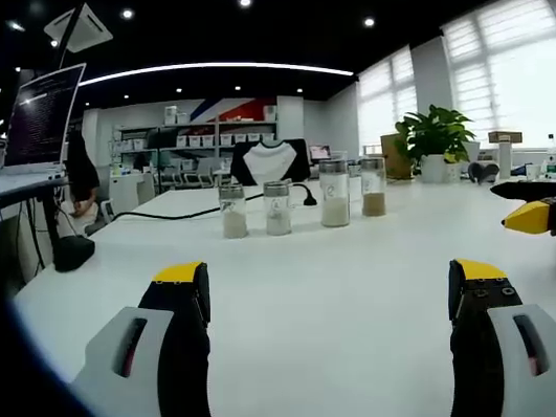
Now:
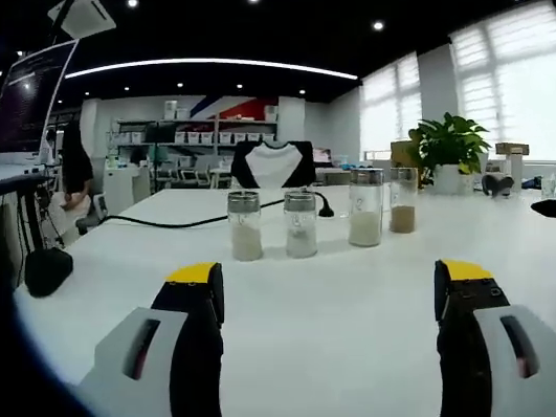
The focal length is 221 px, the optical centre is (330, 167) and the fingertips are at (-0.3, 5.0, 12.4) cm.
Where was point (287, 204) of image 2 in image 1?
[265, 192]
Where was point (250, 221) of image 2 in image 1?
[238, 208]
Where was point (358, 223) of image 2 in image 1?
[329, 207]
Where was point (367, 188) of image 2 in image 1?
[335, 176]
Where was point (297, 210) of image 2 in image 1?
[274, 196]
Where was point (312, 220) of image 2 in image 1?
[287, 204]
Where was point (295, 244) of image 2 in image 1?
[273, 224]
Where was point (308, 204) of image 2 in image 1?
[282, 191]
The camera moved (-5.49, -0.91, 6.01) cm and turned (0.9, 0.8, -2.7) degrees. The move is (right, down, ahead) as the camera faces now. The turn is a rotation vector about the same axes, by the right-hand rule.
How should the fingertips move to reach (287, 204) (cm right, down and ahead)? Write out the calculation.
Match in image 1: (265, 192)
Lens distortion: small
Corrected for the turn = (265, 192) rotated by (-0.9, -0.8, 2.7) degrees = (260, 192)
Parallax in x = 260 - 287 = -27 px
Pixels from centre = 260 - 330 = -70 px
Depth = (focal length · move right - pixels from centre · move ahead) / parallax = (221 · (-5.49) - (-70) · 6.01) / (-27) = (-1213.29 - (-420.7)) / (-27) = -792.59 / (-27) = 29.4 cm
Right of the camera ≈ -5.8 cm
Down from the camera ≈ 5.0 cm
Offset = (right, down, depth) - fingertips = (-5.8, 5.0, 29.4) - (-0.3, 5.0, 12.4) = (-5.5, 0.0, 17.0) cm
If I closed now, would that point be between the fingertips? no
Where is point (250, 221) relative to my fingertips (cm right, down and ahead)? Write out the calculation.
Match in image 1: (238, 208)
Lens distortion: too large to triangulate
Estimated depth ≈ 26.1 cm
Right of the camera ≈ -10.2 cm
Down from the camera ≈ 6.9 cm
Offset = (right, down, depth) - fingertips = (-10.2, 6.9, 26.1) - (-0.3, 5.0, 12.4) = (-9.9, 1.9, 13.7) cm
If I closed now, would that point be between the fingertips? no
